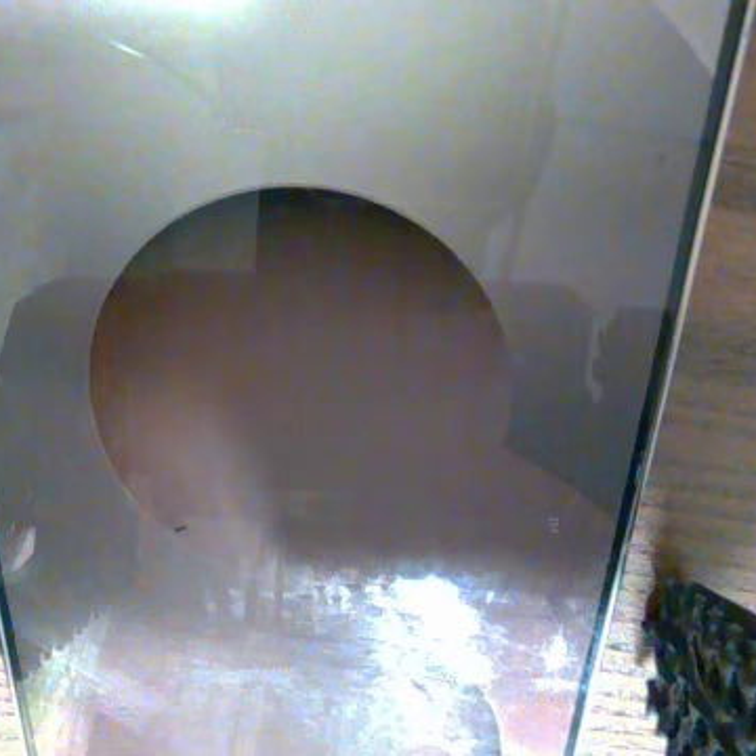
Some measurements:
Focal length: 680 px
In this image, the depth of the phone at (303, 421) is roughly 8 cm.
For a straight-on approach to the phone at (303, 421), shift the end effector 0 cm to the left and 3 cm up.
